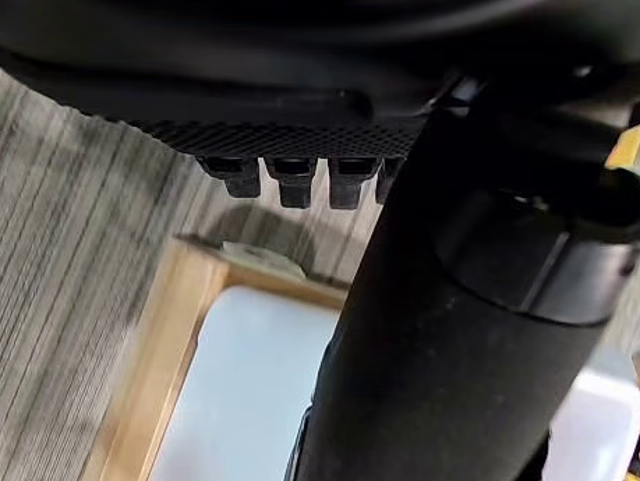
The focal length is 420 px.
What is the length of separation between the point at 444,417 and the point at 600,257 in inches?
1.24

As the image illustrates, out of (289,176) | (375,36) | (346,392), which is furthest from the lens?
(289,176)

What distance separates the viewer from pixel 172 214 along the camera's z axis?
1.903 feet

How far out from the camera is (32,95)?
1.521 ft

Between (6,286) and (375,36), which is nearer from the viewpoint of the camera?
(375,36)

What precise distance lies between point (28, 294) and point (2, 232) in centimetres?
7.9

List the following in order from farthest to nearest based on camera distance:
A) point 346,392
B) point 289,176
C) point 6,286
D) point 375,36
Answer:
point 6,286
point 289,176
point 346,392
point 375,36

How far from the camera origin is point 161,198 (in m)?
0.57

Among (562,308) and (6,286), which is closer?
(562,308)

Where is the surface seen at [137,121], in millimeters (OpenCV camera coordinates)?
(-31, -20, 72)

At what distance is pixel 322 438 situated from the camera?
75 mm

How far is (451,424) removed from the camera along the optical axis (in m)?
0.06

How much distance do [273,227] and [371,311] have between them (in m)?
0.62

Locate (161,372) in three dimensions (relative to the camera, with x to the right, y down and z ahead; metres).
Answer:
(-0.188, 0.156, 0.511)

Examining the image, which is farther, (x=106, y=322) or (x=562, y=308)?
(x=106, y=322)

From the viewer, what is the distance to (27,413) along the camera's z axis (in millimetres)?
537

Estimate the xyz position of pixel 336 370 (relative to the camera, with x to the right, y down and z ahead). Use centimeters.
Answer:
(0.3, 2.2, 7.2)

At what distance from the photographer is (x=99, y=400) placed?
58.3 centimetres

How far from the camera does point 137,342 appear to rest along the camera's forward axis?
579mm

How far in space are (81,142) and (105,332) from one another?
244 millimetres

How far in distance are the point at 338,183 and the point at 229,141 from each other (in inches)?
3.44

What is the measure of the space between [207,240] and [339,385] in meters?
0.57

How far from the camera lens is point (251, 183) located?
0.17m
